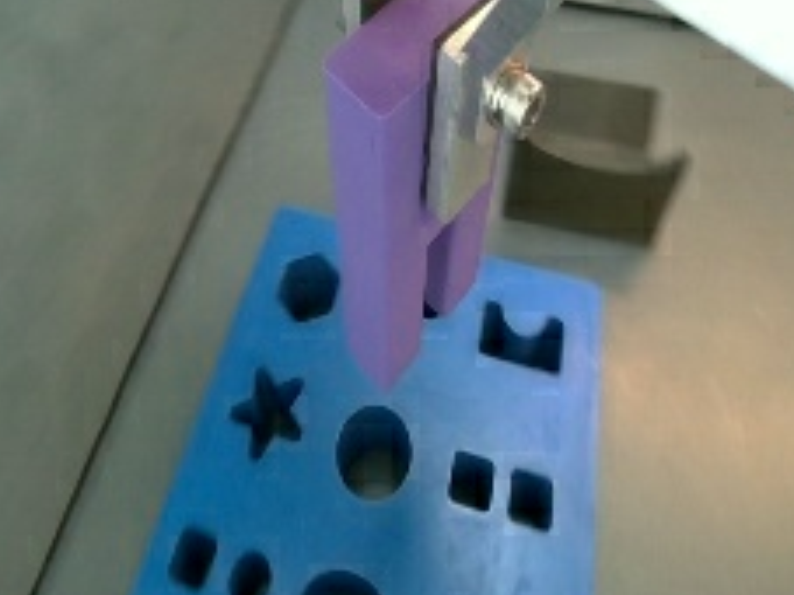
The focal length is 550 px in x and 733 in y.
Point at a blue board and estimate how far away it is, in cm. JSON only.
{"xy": [452, 505], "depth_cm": 29.6}
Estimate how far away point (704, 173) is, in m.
0.462
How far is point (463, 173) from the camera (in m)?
0.141
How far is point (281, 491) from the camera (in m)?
0.302
